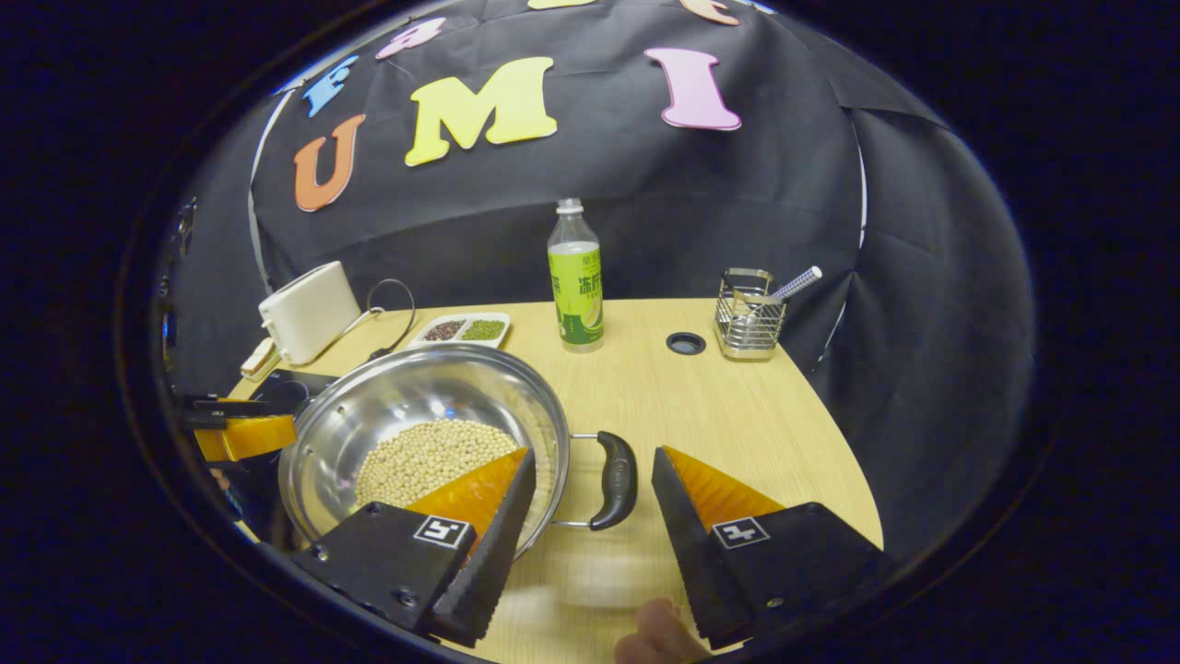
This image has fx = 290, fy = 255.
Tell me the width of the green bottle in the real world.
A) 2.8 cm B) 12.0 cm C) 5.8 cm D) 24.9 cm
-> C)
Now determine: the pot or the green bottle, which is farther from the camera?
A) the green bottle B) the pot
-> A)
